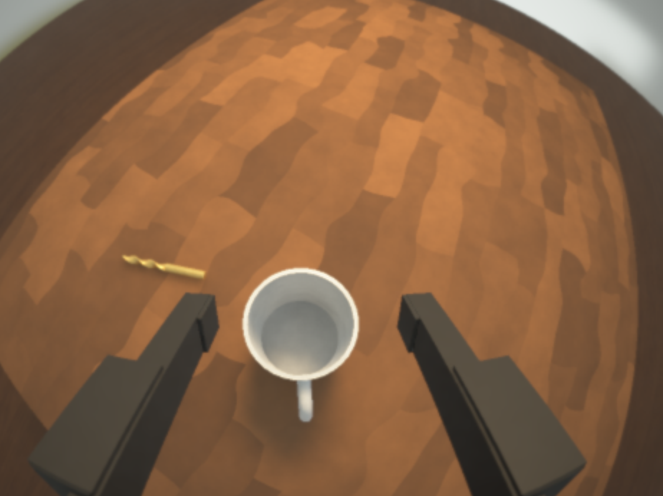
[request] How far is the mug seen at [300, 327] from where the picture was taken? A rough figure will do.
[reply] 0.31m
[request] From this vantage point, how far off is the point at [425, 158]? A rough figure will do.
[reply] 0.42m
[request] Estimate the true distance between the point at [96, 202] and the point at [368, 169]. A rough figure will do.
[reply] 0.39m
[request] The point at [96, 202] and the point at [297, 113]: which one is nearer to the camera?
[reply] The point at [96, 202]
